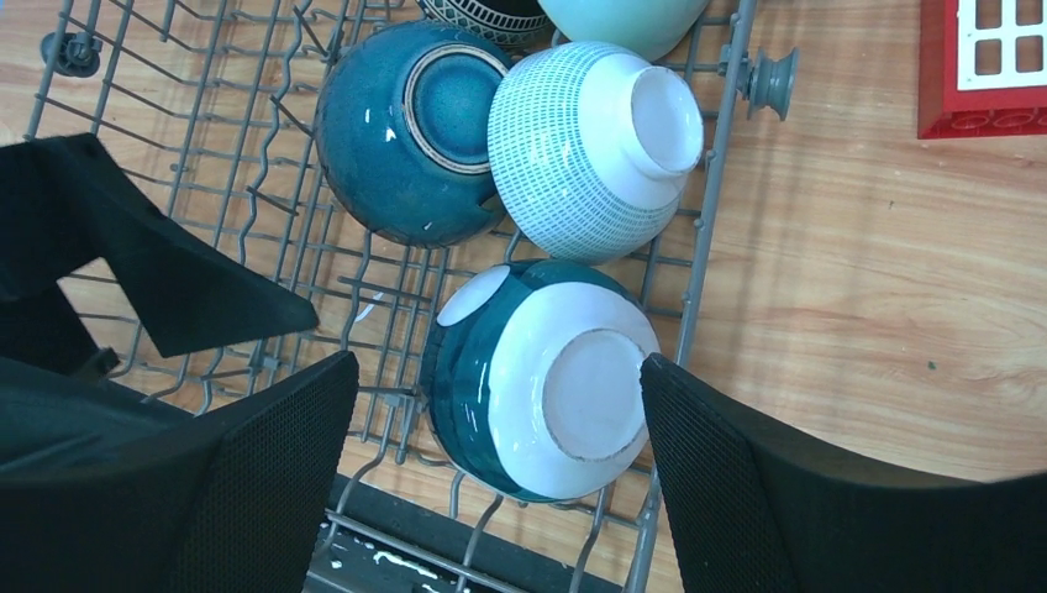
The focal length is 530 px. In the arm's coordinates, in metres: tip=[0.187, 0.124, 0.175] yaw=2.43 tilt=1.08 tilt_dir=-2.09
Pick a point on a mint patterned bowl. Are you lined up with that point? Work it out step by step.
Mint patterned bowl: at (594, 124)
Where the gripper would land if lowered straight down: (555, 369)
Error right in the image ≈ 0.017 m
Error up in the image ≈ 0.100 m
Image right, in the arm's axes = (cos(yaw), sin(yaw)) = (cos(2.43), sin(2.43)) = (-0.757, 0.653)
Image up, in the arm's axes = (-sin(yaw), cos(yaw)) = (-0.653, -0.757)
Move = error right · image right + error up · image up = 0.017 · (-0.757, 0.653) + 0.100 · (-0.653, -0.757) = (-0.078, -0.065) m
New position = tip + move = (0.187, 0.124) + (-0.078, -0.065) = (0.109, 0.059) m
Distance to move = √((-0.078)² + (-0.065)²) = 0.102 m
Lined up (within 0.02 m)? 0.102 ≥ 0.02, so no
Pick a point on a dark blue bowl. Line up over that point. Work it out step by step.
Dark blue bowl: at (409, 87)
Where the gripper would land if lowered straight down: (555, 369)
Error right in the image ≈ -0.062 m
Error up in the image ≈ 0.124 m
Image right, in the arm's axes = (cos(yaw), sin(yaw)) = (cos(2.43), sin(2.43)) = (-0.757, 0.653)
Image up, in the arm's axes = (-sin(yaw), cos(yaw)) = (-0.653, -0.757)
Move = error right · image right + error up · image up = -0.062 · (-0.757, 0.653) + 0.124 · (-0.653, -0.757) = (-0.034, -0.134) m
New position = tip + move = (0.187, 0.124) + (-0.034, -0.134) = (0.153, -0.010) m
Distance to move = √((-0.034)² + (-0.134)²) = 0.138 m
Already lined up (within 0.02 m)? 0.138 ≥ 0.02, so no
